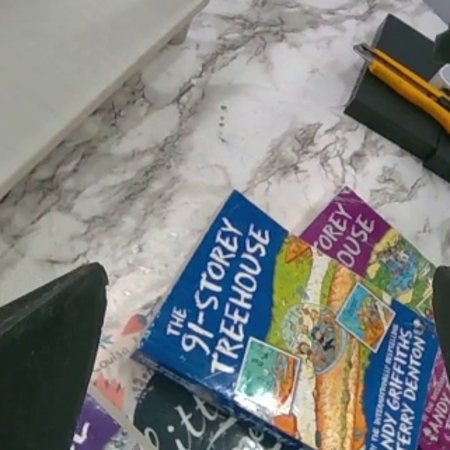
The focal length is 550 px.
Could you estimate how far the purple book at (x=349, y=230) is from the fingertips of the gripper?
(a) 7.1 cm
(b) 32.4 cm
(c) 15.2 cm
b
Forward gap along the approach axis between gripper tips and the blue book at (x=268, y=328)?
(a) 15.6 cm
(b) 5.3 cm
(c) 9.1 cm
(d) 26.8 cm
c
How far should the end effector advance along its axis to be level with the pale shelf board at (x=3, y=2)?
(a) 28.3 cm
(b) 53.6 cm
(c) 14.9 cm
a
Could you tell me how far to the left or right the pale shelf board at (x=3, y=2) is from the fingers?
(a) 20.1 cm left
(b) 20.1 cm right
a
